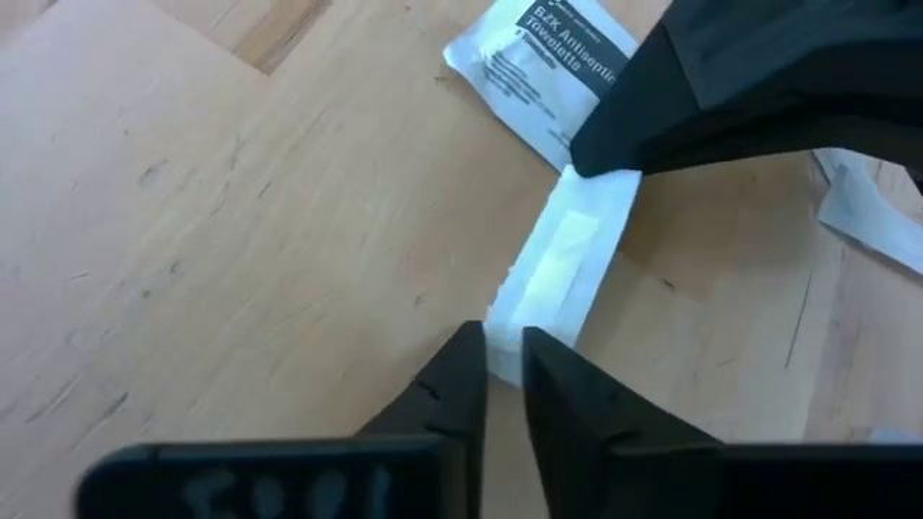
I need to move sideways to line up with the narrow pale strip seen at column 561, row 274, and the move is 14 millimetres to the right.
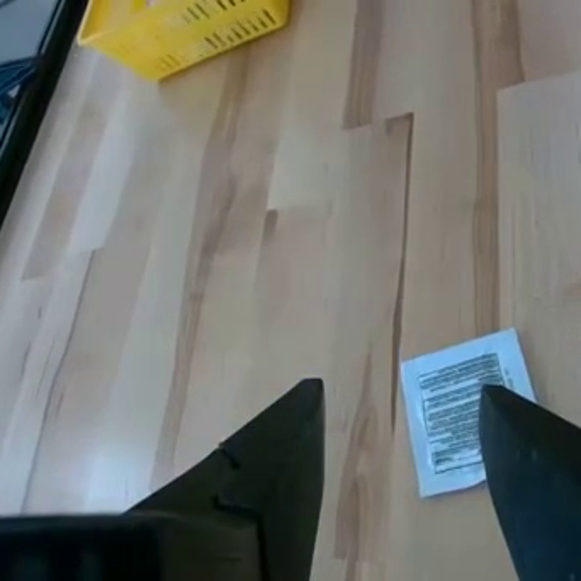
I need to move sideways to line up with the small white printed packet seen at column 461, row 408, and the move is 31 millimetres to the right.
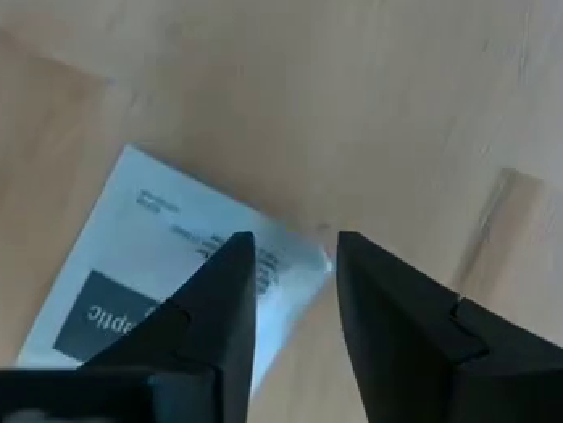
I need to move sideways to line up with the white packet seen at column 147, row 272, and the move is 34 millimetres to the left.
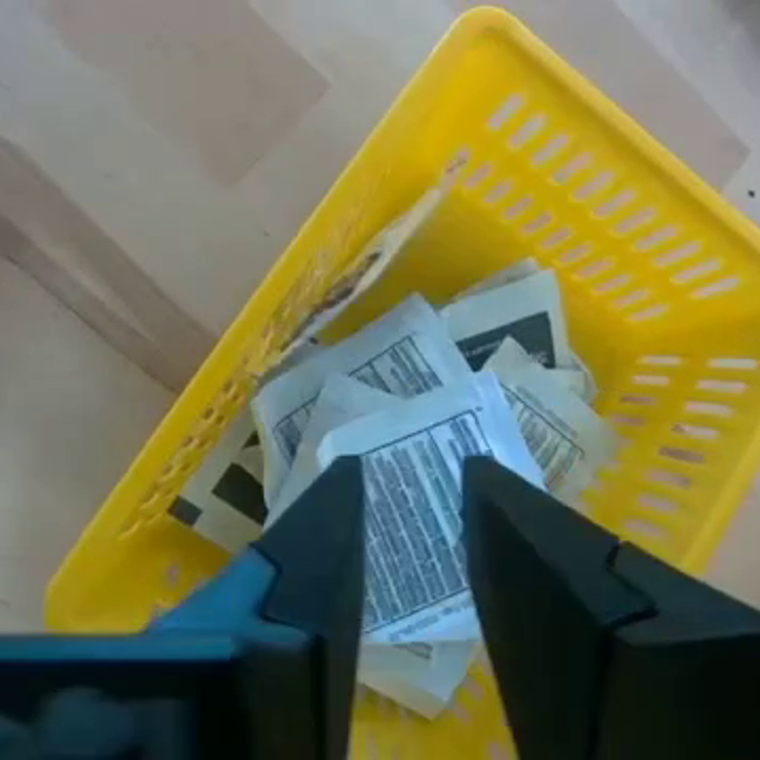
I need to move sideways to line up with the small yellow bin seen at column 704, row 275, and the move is 76 millimetres to the right.
